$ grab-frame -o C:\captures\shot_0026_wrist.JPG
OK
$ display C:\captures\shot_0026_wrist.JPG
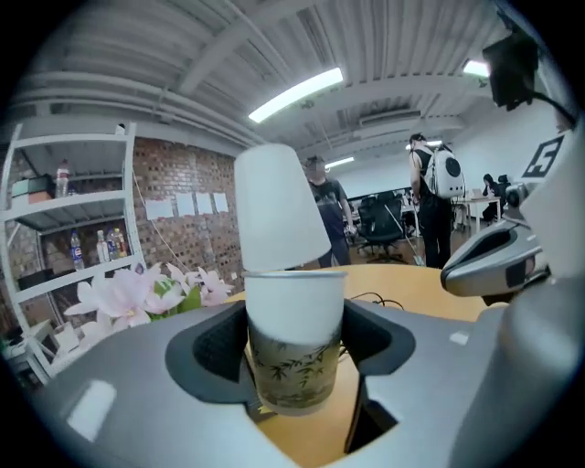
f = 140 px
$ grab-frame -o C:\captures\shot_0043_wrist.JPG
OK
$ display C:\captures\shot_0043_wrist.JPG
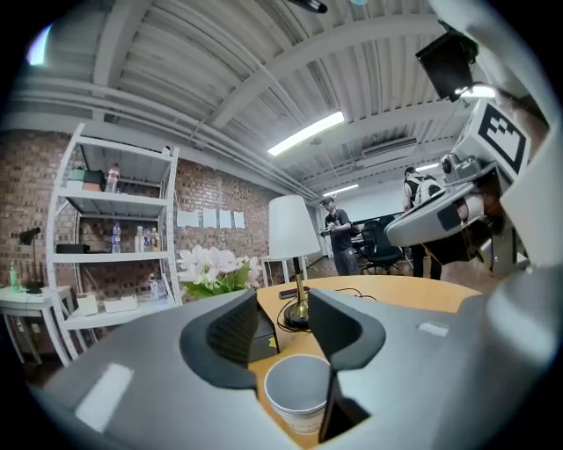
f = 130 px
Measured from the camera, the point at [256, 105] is 153.9 centimetres away.
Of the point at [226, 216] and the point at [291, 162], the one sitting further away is the point at [291, 162].
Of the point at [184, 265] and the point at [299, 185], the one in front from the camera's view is the point at [184, 265].
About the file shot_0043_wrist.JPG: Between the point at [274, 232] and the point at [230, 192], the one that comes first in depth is the point at [274, 232].
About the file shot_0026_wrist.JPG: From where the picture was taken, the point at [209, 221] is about 171.7 centimetres away.
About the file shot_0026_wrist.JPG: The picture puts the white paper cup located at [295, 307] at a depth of 7.0 centimetres.
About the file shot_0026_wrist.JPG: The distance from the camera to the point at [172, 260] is 121.6 centimetres.
